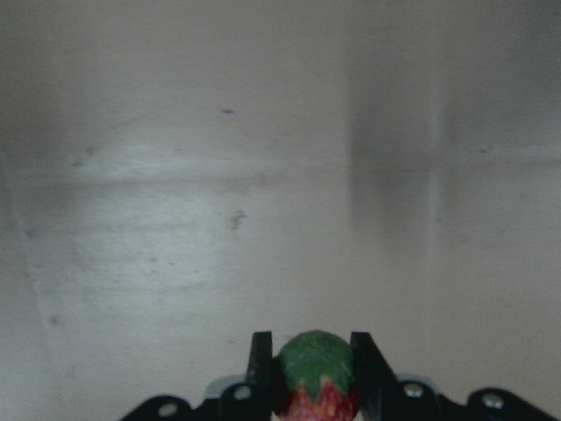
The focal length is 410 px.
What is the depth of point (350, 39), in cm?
20.9
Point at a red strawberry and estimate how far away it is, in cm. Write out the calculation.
Location: (316, 360)
Edge pixels: (283, 375), (352, 375)
Size in pixels = 352 - 283 = 69 px
Physical size ~ 2.3 cm
Distance from the camera = focal length * physical size / size in pixels = 410 * 2.3 / 69 = 13.7 cm
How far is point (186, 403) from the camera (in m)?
0.11
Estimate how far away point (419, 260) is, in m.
0.24
